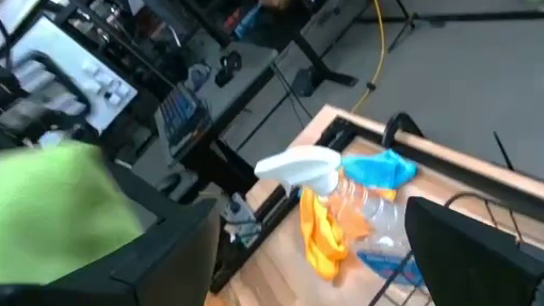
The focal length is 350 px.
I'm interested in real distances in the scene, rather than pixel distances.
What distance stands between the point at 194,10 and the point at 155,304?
1.448m

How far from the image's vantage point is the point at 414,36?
239.7 cm

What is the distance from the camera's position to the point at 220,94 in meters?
1.090

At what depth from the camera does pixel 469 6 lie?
7.226ft

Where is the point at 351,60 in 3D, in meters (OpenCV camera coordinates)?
(0.643, -0.748, 2.781)

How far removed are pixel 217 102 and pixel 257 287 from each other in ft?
1.936

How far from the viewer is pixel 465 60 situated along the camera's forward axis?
191.6 centimetres

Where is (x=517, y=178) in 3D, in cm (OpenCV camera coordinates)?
(32.4, 3.4, 44.2)

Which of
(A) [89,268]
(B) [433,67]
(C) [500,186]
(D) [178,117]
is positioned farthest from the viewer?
(B) [433,67]

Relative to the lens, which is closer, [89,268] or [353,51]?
[89,268]

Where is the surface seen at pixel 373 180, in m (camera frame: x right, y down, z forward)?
(0.177, 0.048, 0.596)

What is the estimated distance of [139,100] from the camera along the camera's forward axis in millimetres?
3405

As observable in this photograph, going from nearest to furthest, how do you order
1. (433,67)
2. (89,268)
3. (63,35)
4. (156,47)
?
1. (89,268)
2. (433,67)
3. (63,35)
4. (156,47)

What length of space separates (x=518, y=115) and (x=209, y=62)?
135.1cm

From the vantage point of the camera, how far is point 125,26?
10.733 ft

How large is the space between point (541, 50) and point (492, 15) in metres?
0.505

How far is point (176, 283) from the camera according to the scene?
0.244 ft

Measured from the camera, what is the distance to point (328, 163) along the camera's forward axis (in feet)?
1.106

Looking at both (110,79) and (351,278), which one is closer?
(351,278)

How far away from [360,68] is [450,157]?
220.9 centimetres

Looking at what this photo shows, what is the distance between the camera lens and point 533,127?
1.400 m

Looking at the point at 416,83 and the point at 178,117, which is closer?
the point at 178,117

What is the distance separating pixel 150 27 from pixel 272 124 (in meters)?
1.544
